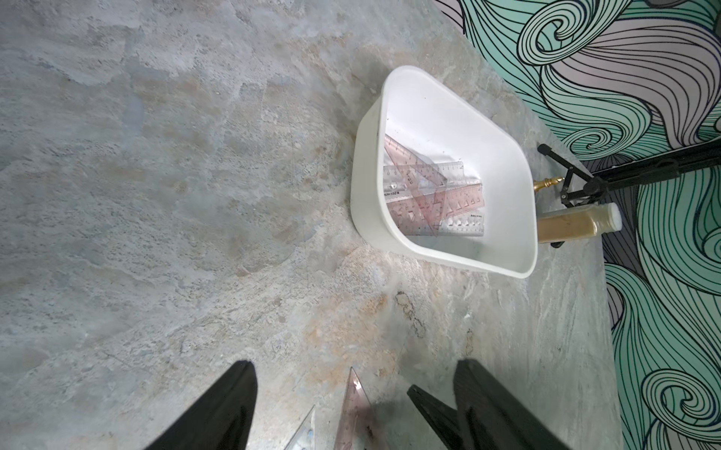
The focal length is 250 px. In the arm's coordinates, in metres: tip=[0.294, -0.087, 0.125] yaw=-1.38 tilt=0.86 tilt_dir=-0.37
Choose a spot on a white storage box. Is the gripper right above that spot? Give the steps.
White storage box: at (424, 116)
Where the gripper would land: (274, 332)
Offset right in the image ≈ 0.142 m
Offset up in the image ≈ 0.206 m
Image right, in the arm's axes = (cos(yaw), sin(yaw)) = (cos(-1.38), sin(-1.38)) = (0.190, -0.982)
Image up, in the arm's axes = (-sin(yaw), cos(yaw)) = (0.982, 0.190)
Move = offset right × image right + offset up × image up = 0.142 × (0.190, -0.982) + 0.206 × (0.982, 0.190) = (0.229, -0.100) m
Target = tip + move = (0.294, -0.087) + (0.229, -0.100) = (0.523, -0.187) m
Distance to move = √(0.229² + (-0.100)²) = 0.250 m
Lined up (within 0.02 m)? 0.250 ≥ 0.02, so no
